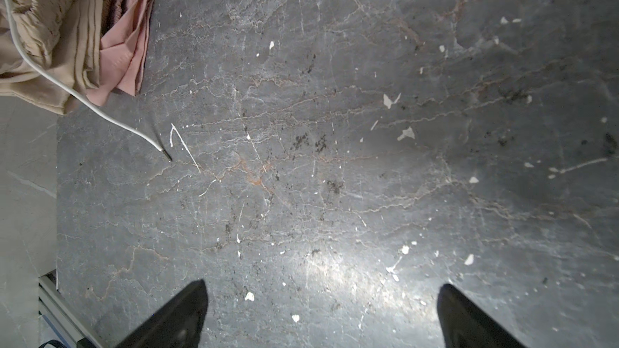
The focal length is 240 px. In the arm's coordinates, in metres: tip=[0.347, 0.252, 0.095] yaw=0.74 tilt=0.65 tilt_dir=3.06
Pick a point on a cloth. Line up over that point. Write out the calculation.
Cloth: pixel (125, 39)
Where the gripper would land: (376, 232)
Gap right in the picture: about -0.286 m
Gap up in the picture: about 0.179 m
Picture right, in the arm's axes = (cos(yaw), sin(yaw)) = (cos(0.74), sin(0.74)) = (0.738, 0.674)
Picture up, in the arm's axes = (-sin(yaw), cos(yaw)) = (-0.674, 0.738)
Move = gap right * picture right + gap up * picture up = -0.286 * (0.738, 0.674) + 0.179 * (-0.674, 0.738) = (-0.332, -0.061) m
Goal = tip + move = (0.347, 0.252) + (-0.332, -0.061) = (0.015, 0.191) m
Distance to move = sqrt((-0.332)^2 + (-0.061)^2) = 0.338 m
Lined up before the move (within 0.02 m)? 0.338 >= 0.02, so no
